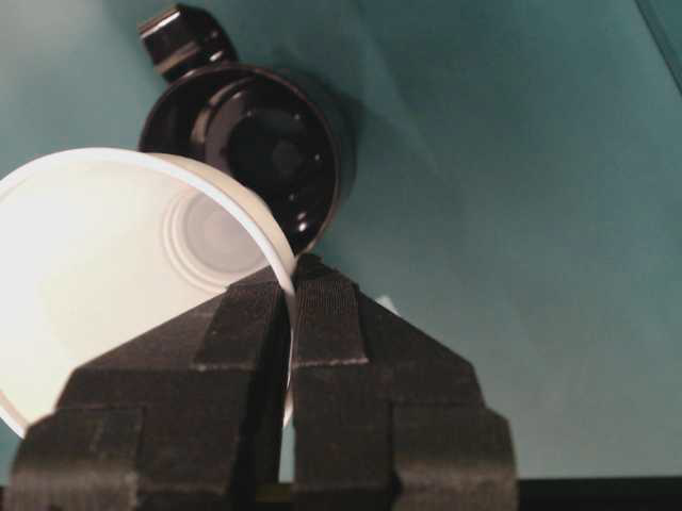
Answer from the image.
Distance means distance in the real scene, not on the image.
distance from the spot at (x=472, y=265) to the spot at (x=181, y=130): 13.9 centimetres
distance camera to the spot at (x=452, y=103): 29.0 centimetres
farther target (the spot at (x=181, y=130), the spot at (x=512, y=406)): The spot at (x=512, y=406)
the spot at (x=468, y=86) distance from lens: 28.7 centimetres
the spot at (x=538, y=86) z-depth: 28.4 centimetres
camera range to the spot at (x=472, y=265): 31.0 centimetres
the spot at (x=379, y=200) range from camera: 30.6 centimetres
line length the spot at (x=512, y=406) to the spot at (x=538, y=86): 14.8 centimetres
